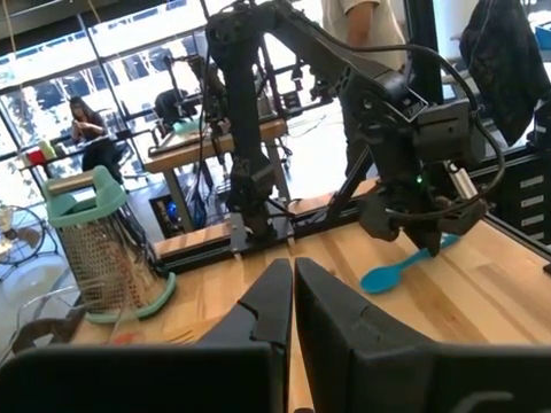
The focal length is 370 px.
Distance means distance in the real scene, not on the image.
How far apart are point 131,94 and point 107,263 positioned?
399.5cm

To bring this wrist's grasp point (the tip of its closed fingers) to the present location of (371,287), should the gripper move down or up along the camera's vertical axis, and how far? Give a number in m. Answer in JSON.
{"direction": "down", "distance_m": 0.095}

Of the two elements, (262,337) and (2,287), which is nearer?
(262,337)

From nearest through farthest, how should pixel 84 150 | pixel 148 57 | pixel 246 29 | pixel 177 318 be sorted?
pixel 246 29 → pixel 177 318 → pixel 84 150 → pixel 148 57

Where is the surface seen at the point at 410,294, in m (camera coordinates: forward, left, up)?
(0.504, -0.180, -0.118)

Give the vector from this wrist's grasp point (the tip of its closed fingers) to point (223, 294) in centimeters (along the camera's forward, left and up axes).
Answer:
(50.9, 9.4, -12.7)

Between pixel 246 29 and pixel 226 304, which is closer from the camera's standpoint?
pixel 246 29

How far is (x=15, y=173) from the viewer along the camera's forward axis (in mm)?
3981

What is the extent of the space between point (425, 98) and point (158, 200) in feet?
7.019

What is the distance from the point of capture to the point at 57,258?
3.307 metres

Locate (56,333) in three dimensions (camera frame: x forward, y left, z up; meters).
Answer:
(0.605, 0.369, -0.214)

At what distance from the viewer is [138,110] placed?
4.146m

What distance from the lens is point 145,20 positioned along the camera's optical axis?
393.3cm

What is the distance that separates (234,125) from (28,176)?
4368 millimetres

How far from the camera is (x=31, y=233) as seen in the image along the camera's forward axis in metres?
3.396

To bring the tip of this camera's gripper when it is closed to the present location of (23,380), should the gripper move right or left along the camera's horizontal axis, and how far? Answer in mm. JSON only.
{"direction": "left", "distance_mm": 30}

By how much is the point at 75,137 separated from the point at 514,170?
13.469 ft

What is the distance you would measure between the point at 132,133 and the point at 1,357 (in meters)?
2.425

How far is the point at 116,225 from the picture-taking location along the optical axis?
585 mm

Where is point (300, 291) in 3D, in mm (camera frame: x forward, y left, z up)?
(88, -6, -20)

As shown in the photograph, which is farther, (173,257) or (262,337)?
(173,257)

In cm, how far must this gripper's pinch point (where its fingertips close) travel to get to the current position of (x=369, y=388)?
5.7

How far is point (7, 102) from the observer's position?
3.950 m

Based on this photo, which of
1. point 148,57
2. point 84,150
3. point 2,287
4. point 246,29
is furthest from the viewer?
point 148,57

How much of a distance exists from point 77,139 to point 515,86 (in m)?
3.846

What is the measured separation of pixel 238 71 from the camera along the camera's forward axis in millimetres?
582

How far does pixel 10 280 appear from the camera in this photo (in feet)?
10.272
